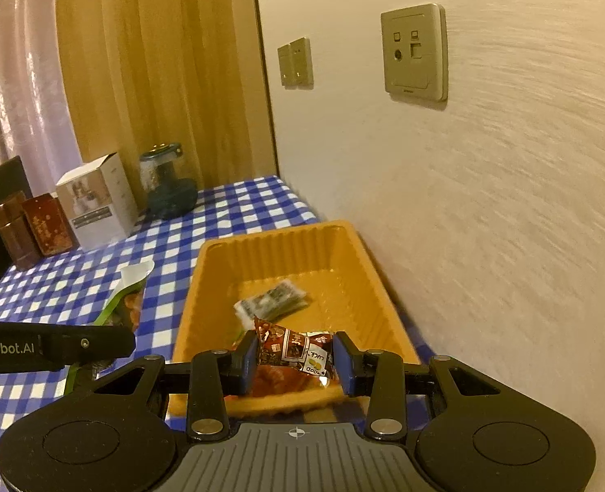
[INFO] camera-to-point at column 302, row 95 distance: 20 inches
[INFO] lens-to-point at column 199, row 24 distance: 22 inches
[INFO] the point at column 215, row 165 to the point at column 302, row 120 dist: 12 inches
[INFO] camera-to-point at column 76, row 285 distance: 19 inches
[INFO] farther of the point at column 215, row 165 and the point at column 302, row 120: The point at column 215, row 165
